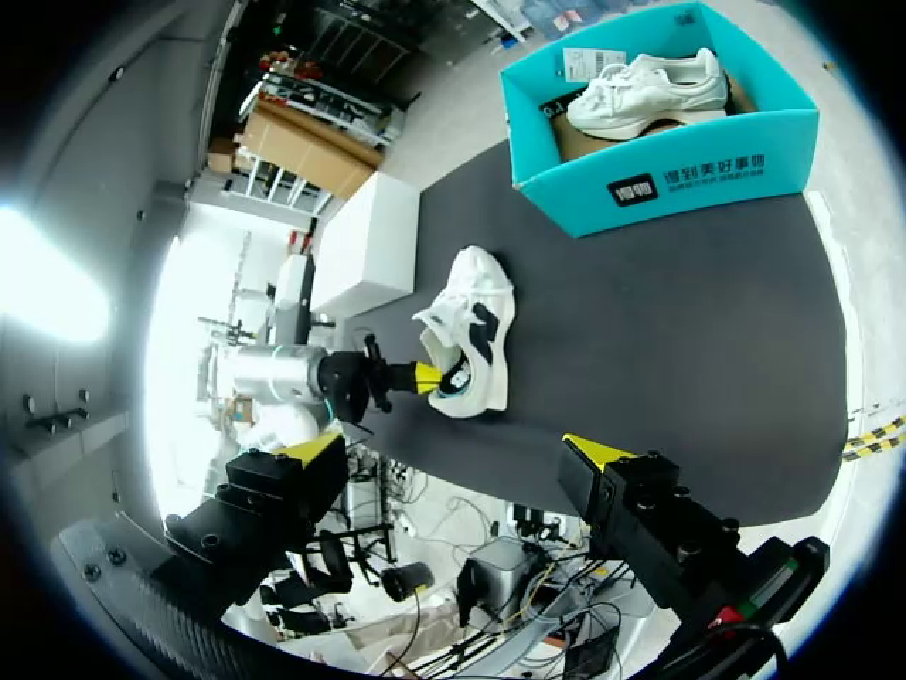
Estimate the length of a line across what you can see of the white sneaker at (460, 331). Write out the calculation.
Real span ≈ 13.5 cm
Edges: (422, 331), (507, 331)
Span in pixels = 507 − 422 = 85 px
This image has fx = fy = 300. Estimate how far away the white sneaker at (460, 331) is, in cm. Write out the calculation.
Depth = focal length × real span ÷ span in pixels = 300 × 13.5 ÷ 85 = 47.6 cm
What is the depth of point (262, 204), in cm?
397.2
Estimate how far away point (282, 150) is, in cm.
259.7
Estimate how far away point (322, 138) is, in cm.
260.5
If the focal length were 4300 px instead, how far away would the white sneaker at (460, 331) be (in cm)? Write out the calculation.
Depth = focal length × real span ÷ span in pixels = 4300 × 13.5 ÷ 85 = 682.9 cm
